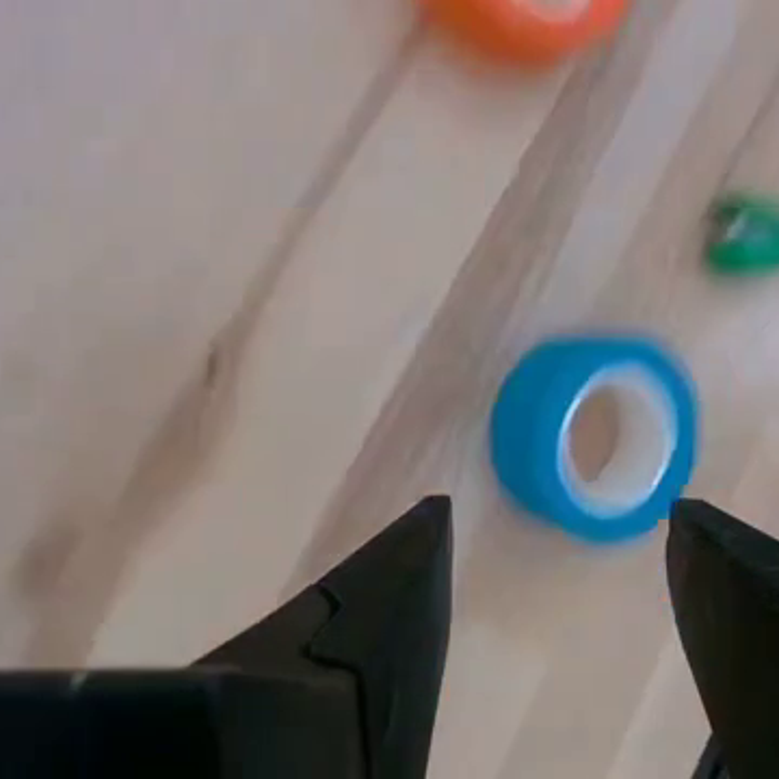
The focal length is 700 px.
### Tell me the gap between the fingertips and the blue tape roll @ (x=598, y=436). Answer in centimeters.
12.0

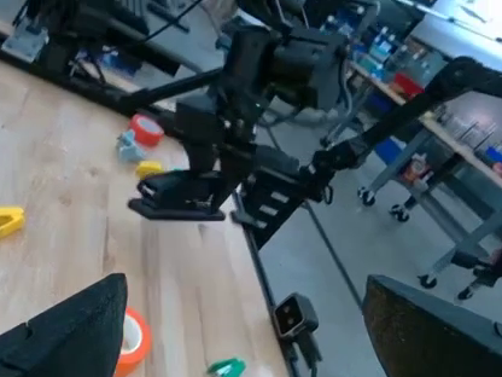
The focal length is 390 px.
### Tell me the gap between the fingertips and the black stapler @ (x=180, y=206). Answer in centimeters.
31.6

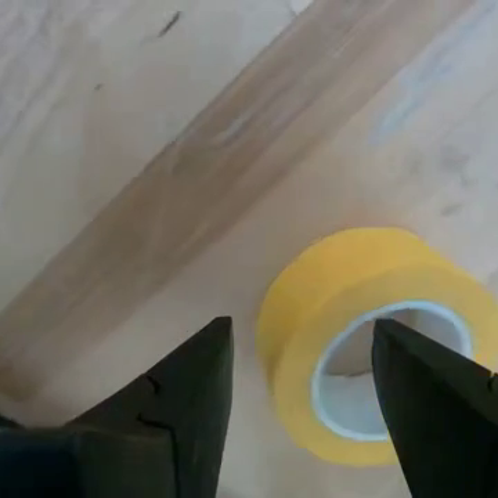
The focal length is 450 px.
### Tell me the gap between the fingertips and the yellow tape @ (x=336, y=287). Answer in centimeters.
1.5

